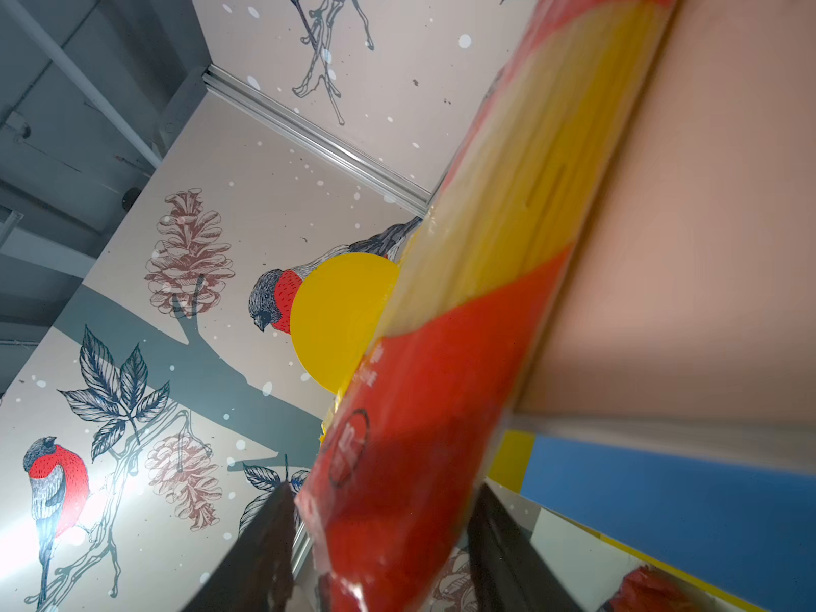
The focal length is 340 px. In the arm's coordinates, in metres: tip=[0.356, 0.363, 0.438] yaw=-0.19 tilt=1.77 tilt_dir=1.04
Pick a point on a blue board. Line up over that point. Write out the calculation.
Blue board: pixel (768, 534)
Going straight down, the gripper lands at: (382, 498)
Offset right in the image ≈ 0.048 m
Offset up in the image ≈ 0.130 m (as if seen from straight overhead; perspective puts the point's pixel below the landing spot)
Image right, in the arm's axes = (cos(yaw), sin(yaw)) = (cos(-0.19), sin(-0.19)) = (0.982, -0.189)
Image up, in the arm's axes = (-sin(yaw), cos(yaw)) = (0.189, 0.982)
Move = offset right · image right + offset up · image up = 0.048 · (0.982, -0.189) + 0.130 · (0.189, 0.982) = (0.072, 0.119) m
New position = tip + move = (0.356, 0.363) + (0.072, 0.119) = (0.428, 0.482) m
Length of the move = √(0.072² + 0.119²) = 0.139 m
Already lined up (within 0.02 m)? 0.139 ≥ 0.02, so no
